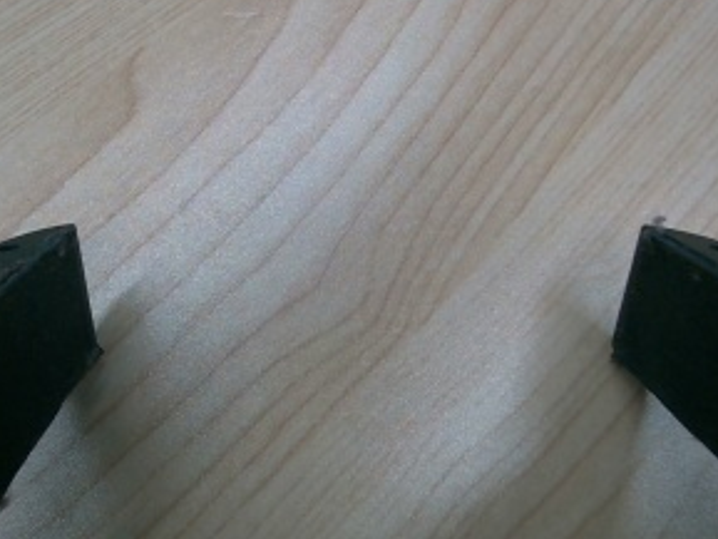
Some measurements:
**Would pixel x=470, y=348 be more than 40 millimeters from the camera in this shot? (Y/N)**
Y.

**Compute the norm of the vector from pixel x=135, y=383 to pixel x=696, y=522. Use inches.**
4

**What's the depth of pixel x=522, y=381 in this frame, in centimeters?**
11

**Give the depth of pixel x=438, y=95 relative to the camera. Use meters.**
0.13

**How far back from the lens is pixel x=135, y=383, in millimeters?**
103

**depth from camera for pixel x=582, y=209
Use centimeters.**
12

